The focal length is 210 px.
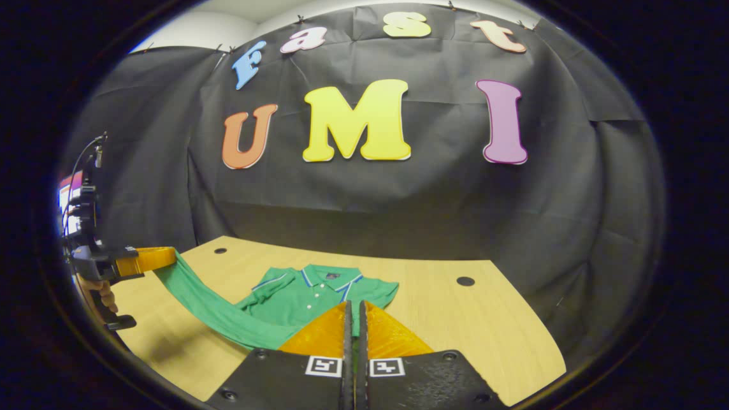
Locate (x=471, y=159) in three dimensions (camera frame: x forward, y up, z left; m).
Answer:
(0.507, 0.148, -0.303)

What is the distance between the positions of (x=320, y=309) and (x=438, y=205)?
1.449ft

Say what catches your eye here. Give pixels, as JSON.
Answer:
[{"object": "taut band", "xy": [205, 303]}]

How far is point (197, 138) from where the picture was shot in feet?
2.159

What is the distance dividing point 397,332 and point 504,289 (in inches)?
20.41

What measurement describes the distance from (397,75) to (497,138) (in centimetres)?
38.7

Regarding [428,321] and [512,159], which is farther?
[512,159]

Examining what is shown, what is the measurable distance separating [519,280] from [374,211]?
22.93 inches

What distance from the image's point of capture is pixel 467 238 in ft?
1.898

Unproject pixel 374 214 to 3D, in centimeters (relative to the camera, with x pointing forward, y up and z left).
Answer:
(61.2, -3.2, -3.0)

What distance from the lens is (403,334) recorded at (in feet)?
0.294

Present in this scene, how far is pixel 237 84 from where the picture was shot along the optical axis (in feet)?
2.200

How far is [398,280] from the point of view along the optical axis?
1.695ft

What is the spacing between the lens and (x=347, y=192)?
0.615 metres

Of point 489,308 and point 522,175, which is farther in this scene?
point 522,175

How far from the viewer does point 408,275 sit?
1.765ft

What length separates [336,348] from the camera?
75mm

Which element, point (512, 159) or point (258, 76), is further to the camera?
point (258, 76)
